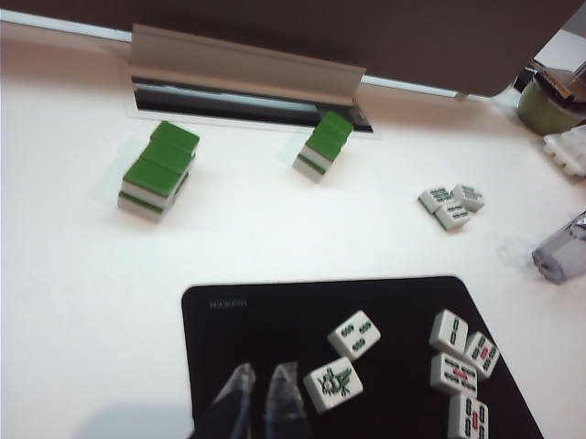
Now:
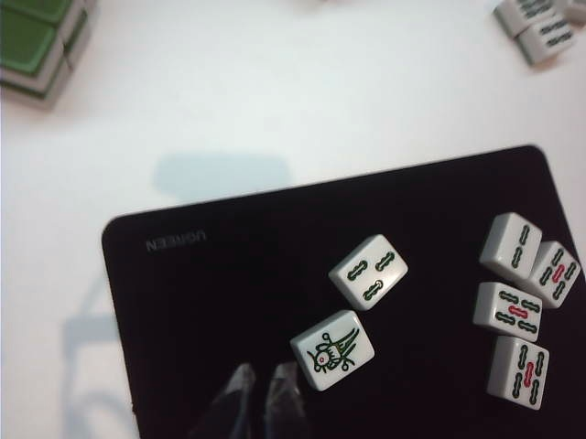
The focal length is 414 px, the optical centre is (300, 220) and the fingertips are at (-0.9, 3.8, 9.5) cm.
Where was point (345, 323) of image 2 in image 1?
[342, 364]
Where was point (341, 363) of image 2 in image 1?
[341, 390]
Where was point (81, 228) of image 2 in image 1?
[169, 291]
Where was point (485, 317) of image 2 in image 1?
[438, 377]
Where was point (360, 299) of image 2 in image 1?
[350, 350]
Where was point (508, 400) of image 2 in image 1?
[462, 436]
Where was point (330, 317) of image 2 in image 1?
[332, 361]
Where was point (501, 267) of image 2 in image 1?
[443, 344]
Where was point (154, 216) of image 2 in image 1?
[215, 288]
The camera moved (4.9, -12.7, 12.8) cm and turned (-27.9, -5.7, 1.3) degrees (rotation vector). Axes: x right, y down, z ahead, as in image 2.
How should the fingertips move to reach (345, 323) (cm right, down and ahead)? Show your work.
Match in image 1: (342, 364)
Lens distortion: small
Without the rotation = (342, 364) rotated by (27.9, 5.7, -1.3) degrees = (383, 155)
Disparity in y = 155 - 323 = -168 px
Pixels from centre = 155 - 220 = -65 px
Depth = (focal length * move down - pixels from centre * move ahead) / disparity = (414 * (-12.7) - (-65) * 12.8) / (-168) = (-5257.8 - (-832)) / (-168) = -4425.8 / (-168) = 26.3 cm
Right of the camera = (x - centre x) * depth / focal length = (345 - 300) * 26.3 / 414 = 2.9 cm
Down from the camera = (y - centre y) * depth / focal length = (323 - 220) * 26.3 / 414 = 6.5 cm
Offset = (right, down, depth) - fingertips = (2.9, 6.5, 26.3) - (-0.9, 3.8, 9.5) = (3.8, 2.7, 16.8) cm
Would closing now pinch that exact spot? no
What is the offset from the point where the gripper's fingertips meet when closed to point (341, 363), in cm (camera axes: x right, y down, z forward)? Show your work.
Match in image 1: (341, 390)
Lens distortion: small
Without the rotation = (341, 390) rotated by (27.9, 5.7, -1.3) degrees = (381, 179)
Disparity in y = 179 - 363 = -184 px
Pixels from centre = 179 - 220 = -41 px
Depth = (focal length * move down - pixels from centre * move ahead) / disparity = (414 * (-12.7) - (-41) * 12.8) / (-184) = (-5257.8 - (-524.8)) / (-184) = -4733 / (-184) = 25.7 cm
Right of the camera = (x - centre x) * depth / focal length = (341 - 300) * 25.7 / 414 = 2.5 cm
Down from the camera = (y - centre y) * depth / focal length = (363 - 220) * 25.7 / 414 = 8.9 cm
Offset = (right, down, depth) - fingertips = (2.5, 8.9, 25.7) - (-0.9, 3.8, 9.5) = (3.4, 5.1, 16.2) cm
Would closing now pinch that exact spot? no
